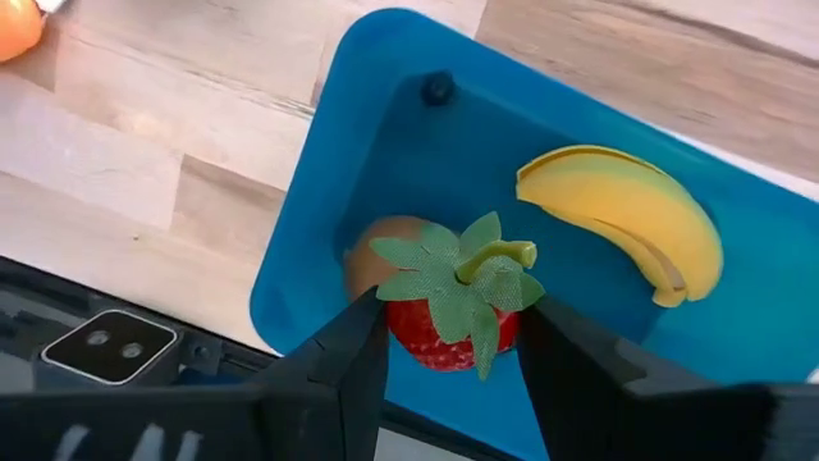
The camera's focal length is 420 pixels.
Q1. To nudge the banana with the gripper, which way should the gripper head, right or left, from the camera's view?
A1. Right.

Q2. Flicking between left and right images of a stereo camera here, which would appear to jump more: the banana or the red berry?
A2. The red berry.

Q3. Suppose a pointer is wrongly resting on the red berry instead of the banana. To fix it, should it slide left or right in the picture?
A3. Right.

Q4. If something moved straight from the lens to each object at the same pace, which trip, to the red berry or the banana, would be quicker?
A4. The red berry.

Q5. Suppose a haze effect is added that grows stronger toward the bottom of the picture; which of the banana or the red berry looks hazier?
A5. The red berry.

